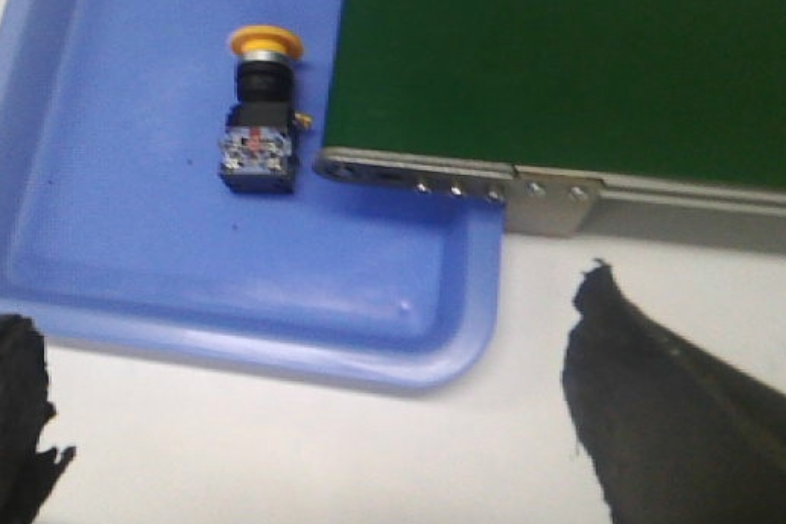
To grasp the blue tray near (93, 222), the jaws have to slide left.
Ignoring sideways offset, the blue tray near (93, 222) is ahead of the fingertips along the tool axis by 25.4 cm.
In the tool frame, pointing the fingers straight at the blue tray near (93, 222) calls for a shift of 10.3 cm to the left and 7.8 cm down.
